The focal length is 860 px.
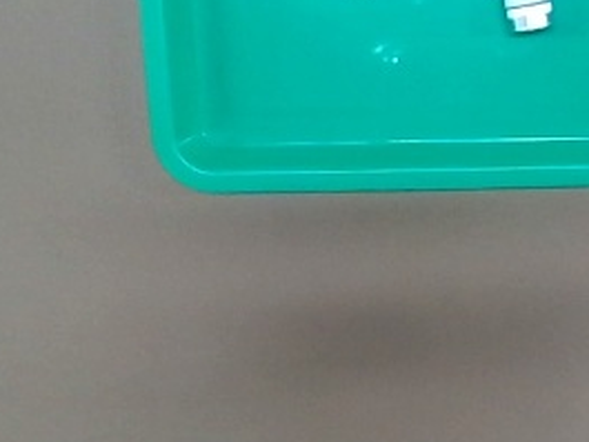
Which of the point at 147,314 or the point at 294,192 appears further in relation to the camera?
the point at 147,314

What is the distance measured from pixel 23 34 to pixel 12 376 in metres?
0.233

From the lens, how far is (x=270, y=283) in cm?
59.1

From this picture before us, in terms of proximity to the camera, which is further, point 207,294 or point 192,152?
point 207,294

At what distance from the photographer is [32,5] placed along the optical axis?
0.567 metres

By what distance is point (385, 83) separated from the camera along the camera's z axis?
1.790 ft

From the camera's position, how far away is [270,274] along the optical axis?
58.9 cm

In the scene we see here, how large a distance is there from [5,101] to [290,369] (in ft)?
0.833

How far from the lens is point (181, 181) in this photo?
55.2 centimetres

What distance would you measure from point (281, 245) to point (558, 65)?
21.6 cm

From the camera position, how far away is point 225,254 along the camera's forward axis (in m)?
0.590

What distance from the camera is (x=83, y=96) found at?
0.577 m

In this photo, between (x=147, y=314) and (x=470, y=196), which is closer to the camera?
(x=470, y=196)

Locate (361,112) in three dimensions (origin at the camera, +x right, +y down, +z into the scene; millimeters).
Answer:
(44, -70, 553)

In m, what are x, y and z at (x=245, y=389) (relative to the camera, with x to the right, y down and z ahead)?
(-0.031, 0.115, 0.613)

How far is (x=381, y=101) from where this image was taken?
0.549 metres

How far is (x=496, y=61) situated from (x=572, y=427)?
0.261 m

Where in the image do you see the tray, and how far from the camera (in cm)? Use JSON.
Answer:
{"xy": [414, 165], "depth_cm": 53.1}
